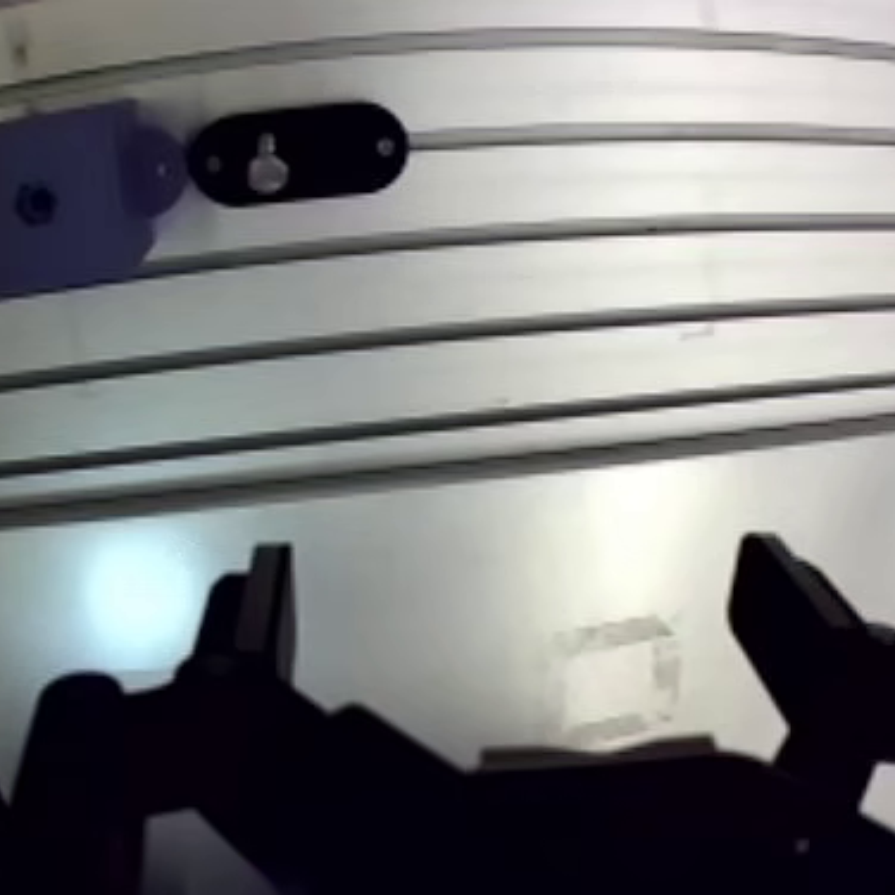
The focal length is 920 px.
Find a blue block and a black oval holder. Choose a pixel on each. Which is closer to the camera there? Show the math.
Blue block: pixel (44, 198), depth ≈ 37.1 cm
Black oval holder: pixel (296, 158), depth ≈ 41.8 cm
Compare the depths: 37.1 < 41.8
Closer: blue block
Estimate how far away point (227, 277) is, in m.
0.451
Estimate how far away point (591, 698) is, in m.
0.565
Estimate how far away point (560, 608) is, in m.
0.533
